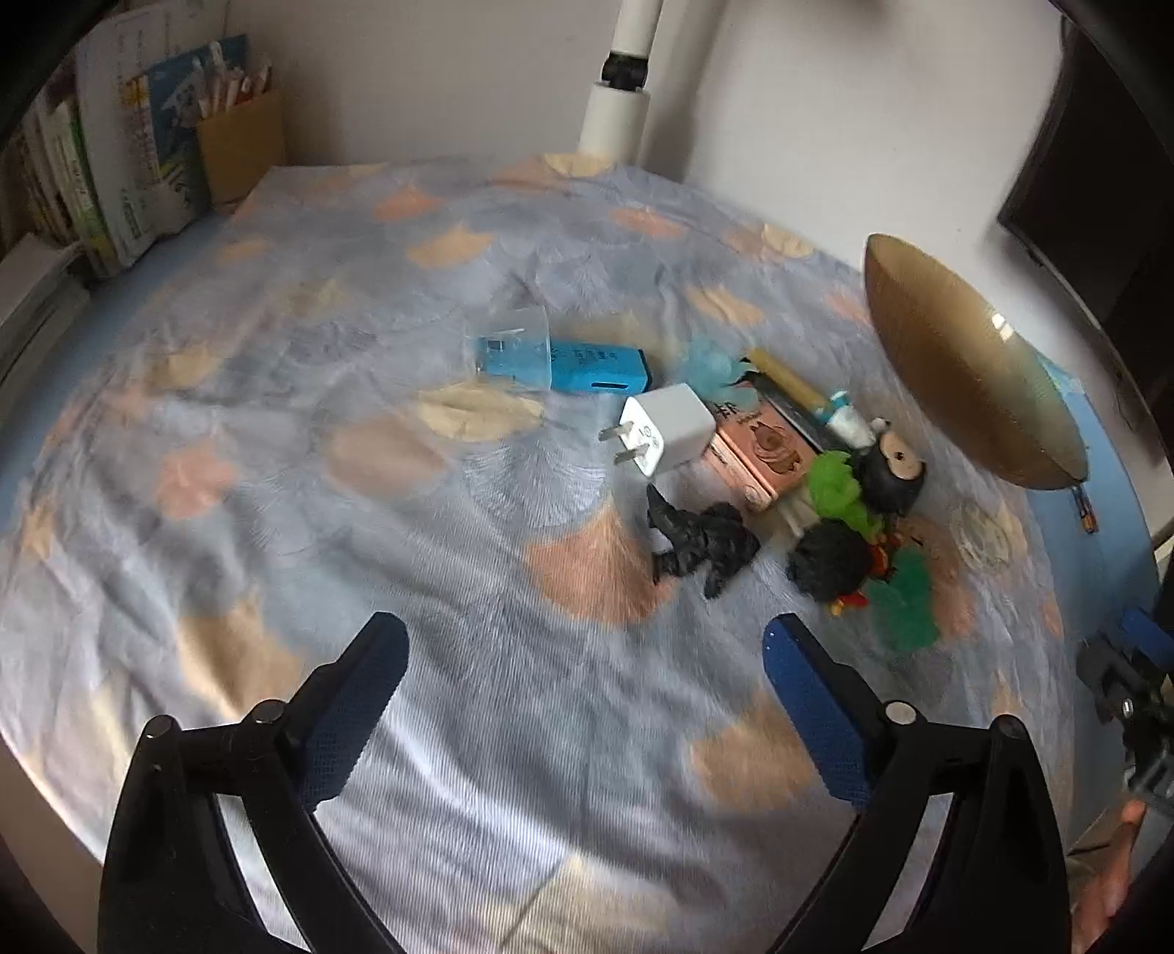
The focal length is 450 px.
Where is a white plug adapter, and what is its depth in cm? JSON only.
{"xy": [666, 428], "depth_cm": 16.7}
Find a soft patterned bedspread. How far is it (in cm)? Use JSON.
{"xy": [585, 766], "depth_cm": 12.1}
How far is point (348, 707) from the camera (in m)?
0.073
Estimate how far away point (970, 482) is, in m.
0.226
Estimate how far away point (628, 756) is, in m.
0.125
